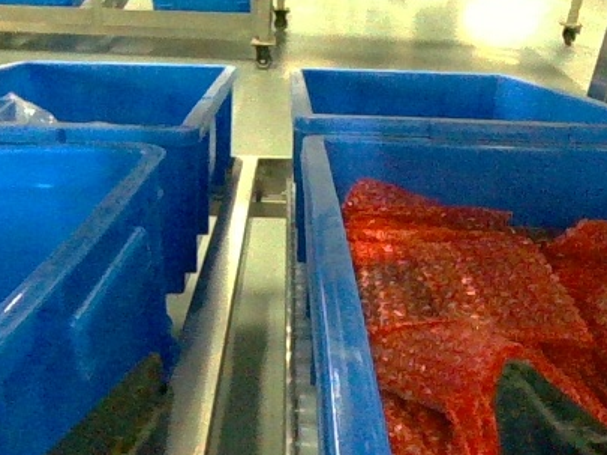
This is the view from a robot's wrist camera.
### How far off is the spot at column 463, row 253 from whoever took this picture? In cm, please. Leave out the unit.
44.7

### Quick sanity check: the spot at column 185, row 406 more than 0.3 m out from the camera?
Yes

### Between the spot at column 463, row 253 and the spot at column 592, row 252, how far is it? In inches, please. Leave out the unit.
3.8

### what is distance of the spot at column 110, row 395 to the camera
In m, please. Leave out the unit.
0.087

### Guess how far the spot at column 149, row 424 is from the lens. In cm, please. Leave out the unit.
8.2

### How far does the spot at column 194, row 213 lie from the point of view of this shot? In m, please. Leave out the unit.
0.591

